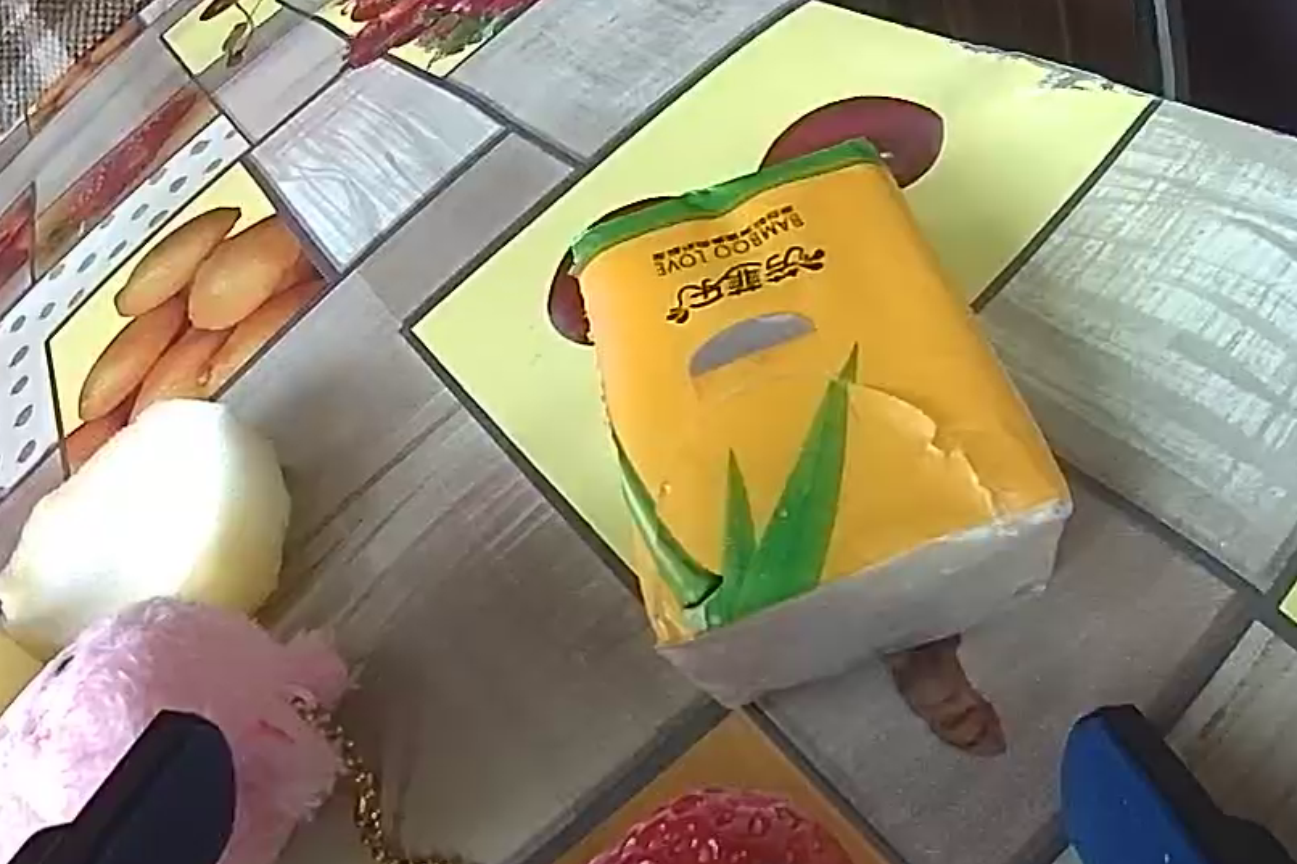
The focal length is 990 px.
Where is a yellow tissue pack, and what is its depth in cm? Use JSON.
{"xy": [839, 477], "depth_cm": 11.1}
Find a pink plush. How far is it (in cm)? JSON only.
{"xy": [152, 658], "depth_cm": 11.7}
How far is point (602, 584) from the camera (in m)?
0.151
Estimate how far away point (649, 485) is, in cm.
11.9
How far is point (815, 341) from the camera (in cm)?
12.3
